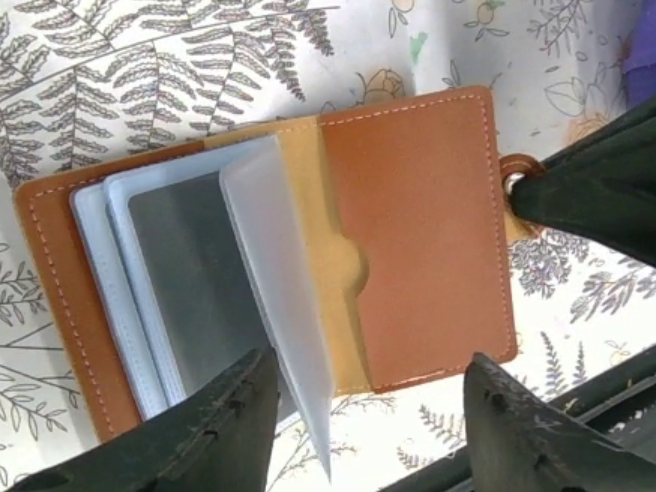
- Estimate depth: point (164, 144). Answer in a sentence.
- From the viewpoint of this photo, point (164, 144) is 206 millimeters away.
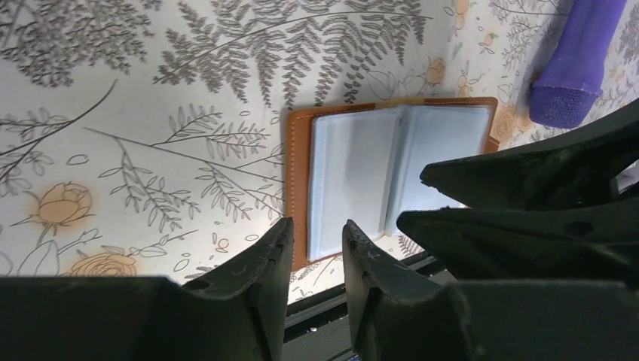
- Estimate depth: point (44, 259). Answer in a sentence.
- From the viewpoint of this photo, point (44, 259) is 134 millimeters away.
